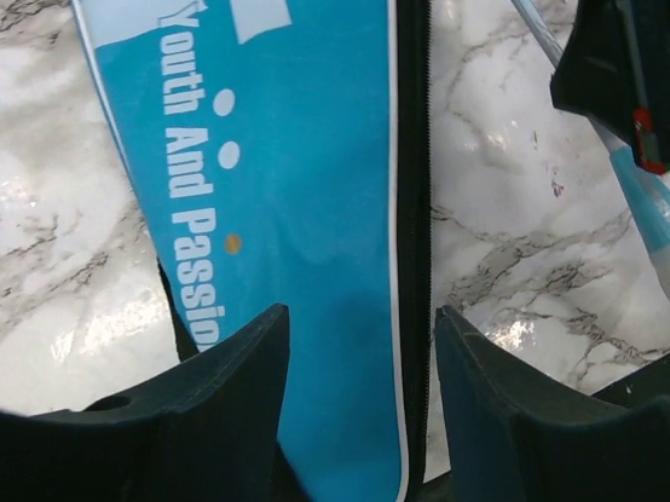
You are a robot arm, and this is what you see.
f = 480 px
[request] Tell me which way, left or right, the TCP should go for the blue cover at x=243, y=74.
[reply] I'd say left.
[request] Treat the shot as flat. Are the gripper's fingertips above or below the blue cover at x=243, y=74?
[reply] In the shot, the gripper's fingertips are below the blue cover at x=243, y=74.
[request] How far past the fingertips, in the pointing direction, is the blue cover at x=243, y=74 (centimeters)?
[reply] Approximately 10.5cm.
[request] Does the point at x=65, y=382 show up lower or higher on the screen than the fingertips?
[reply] In the frame, the point at x=65, y=382 appears lower than the fingertips.
